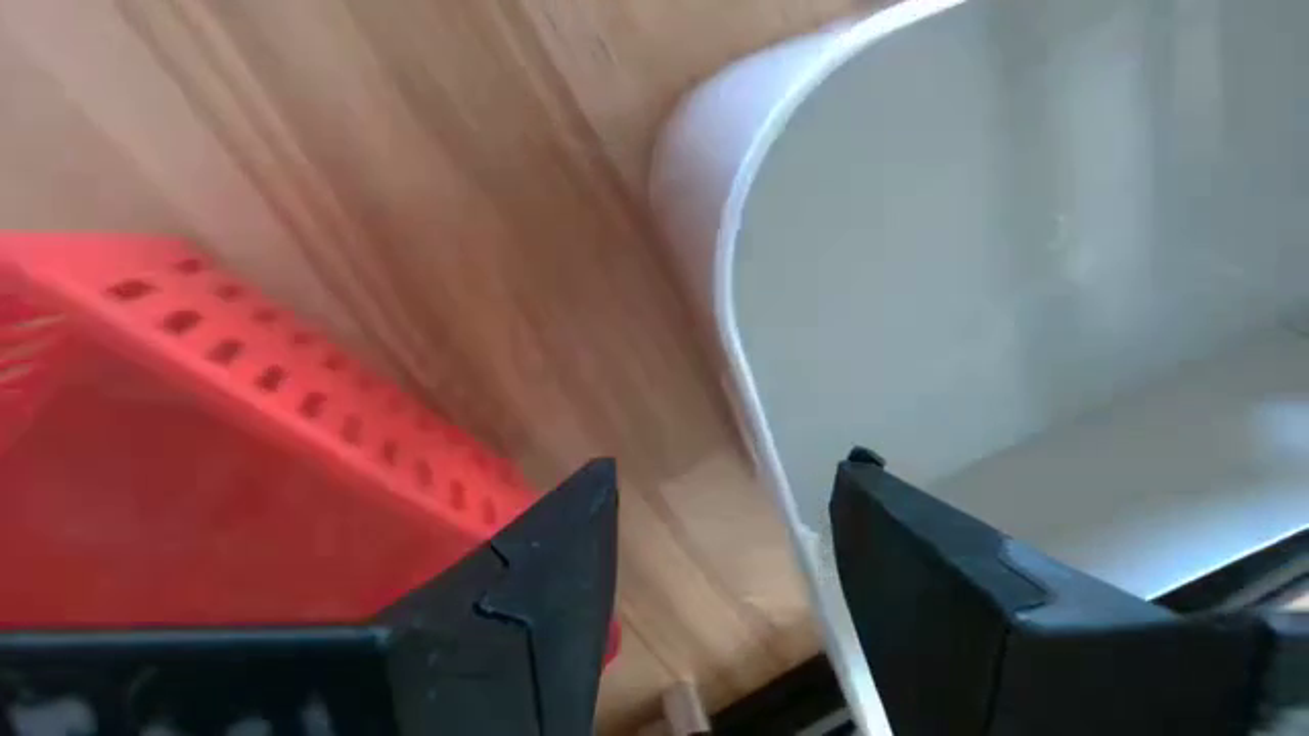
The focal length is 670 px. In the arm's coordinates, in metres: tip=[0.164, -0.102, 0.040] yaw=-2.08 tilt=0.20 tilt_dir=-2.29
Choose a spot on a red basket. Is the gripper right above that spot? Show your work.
Red basket: at (238, 489)
Spot straight below the gripper: (661, 353)
Error right in the image: about -0.098 m
Error up in the image: about -0.024 m
Image right, in the arm's axes = (cos(yaw), sin(yaw)) = (cos(-2.08), sin(-2.08)) = (-0.487, -0.873)
Image up, in the arm's axes = (-sin(yaw), cos(yaw)) = (0.873, -0.487)
Move = error right * image right + error up * image up = -0.098 * (-0.487, -0.873) + (-0.024) * (0.873, -0.487) = (0.027, 0.097) m
New position = tip + move = (0.164, -0.102) + (0.027, 0.097) = (0.191, -0.005) m
Length of the move = sqrt(0.027^2 + 0.097^2) = 0.101 m
Lined up (within 0.02 m)? 0.101 >= 0.02, so no
